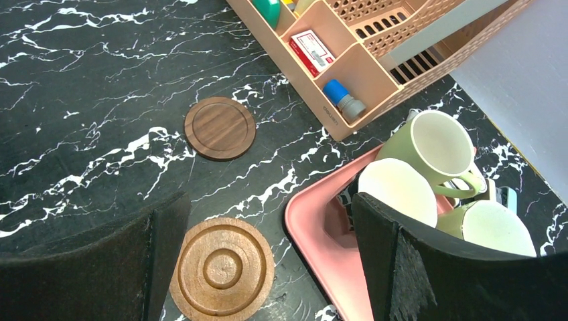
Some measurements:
Q1. To place a caption next to the olive green mug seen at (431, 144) outside the gap between the olive green mug and the gripper, should it sit to the right or left of the olive green mug?
A) left
B) right
A1. B) right

Q2. If the robot turns its camera a little to the left, does the olive green mug move toward the middle of the view?
A) yes
B) no
A2. B) no

